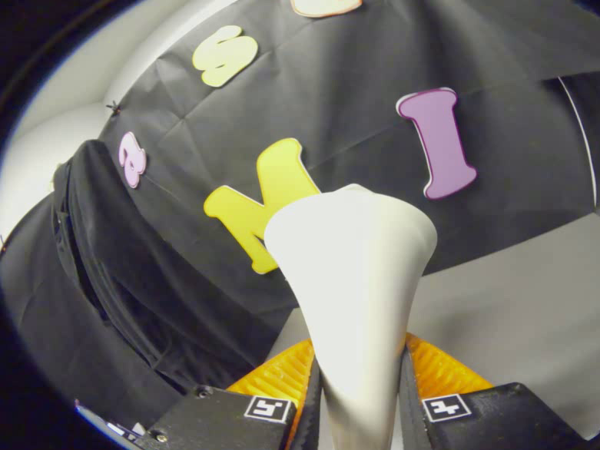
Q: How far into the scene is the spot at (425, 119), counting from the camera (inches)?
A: 19.4 inches
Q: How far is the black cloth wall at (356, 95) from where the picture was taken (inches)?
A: 20.1 inches
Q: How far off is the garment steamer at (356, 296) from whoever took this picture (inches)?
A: 4.6 inches
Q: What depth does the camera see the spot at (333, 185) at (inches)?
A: 24.5 inches
